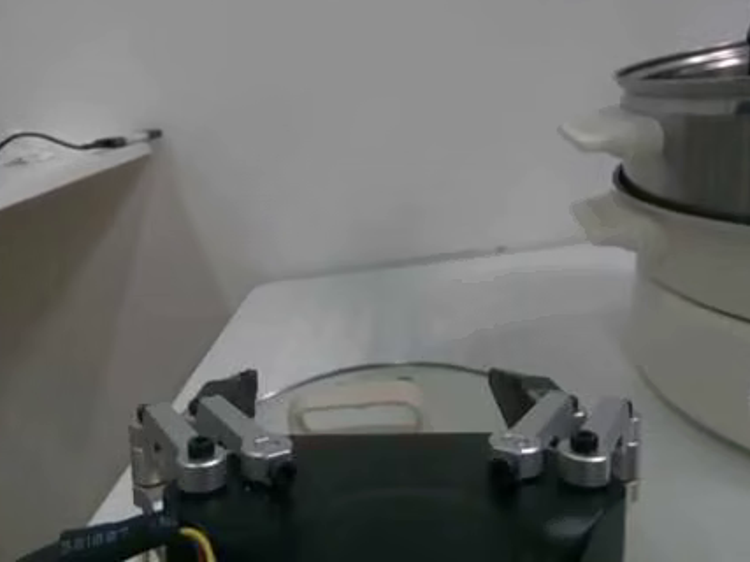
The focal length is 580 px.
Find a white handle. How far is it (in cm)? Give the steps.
Position in the image: (617, 132)
Edge pixels: (569, 122), (662, 141)
Size in pixels = √((662 − 569)² + (141 − 122)²) = 95 px
Physical size ≈ 6.0 cm
Depth = focal length × physical size / size in pixels = 580 × 6.0 / 95 = 36.6 cm
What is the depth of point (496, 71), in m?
0.66
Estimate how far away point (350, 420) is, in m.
0.34
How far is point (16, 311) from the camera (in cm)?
83.8
